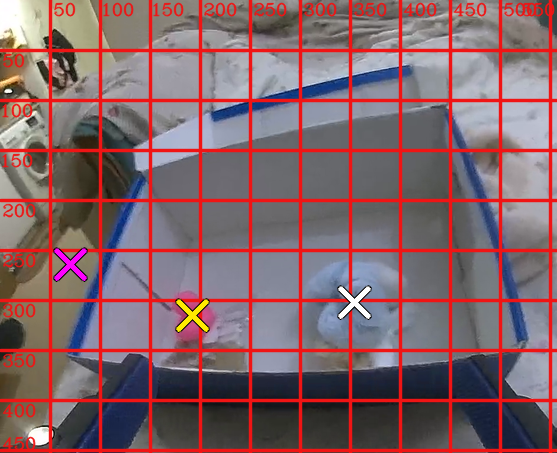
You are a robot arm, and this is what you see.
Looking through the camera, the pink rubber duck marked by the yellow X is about 0.353 meters away.
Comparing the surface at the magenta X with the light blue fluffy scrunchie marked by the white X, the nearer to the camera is the light blue fluffy scrunchie marked by the white X.
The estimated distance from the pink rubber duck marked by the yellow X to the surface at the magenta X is 1.725 meters.
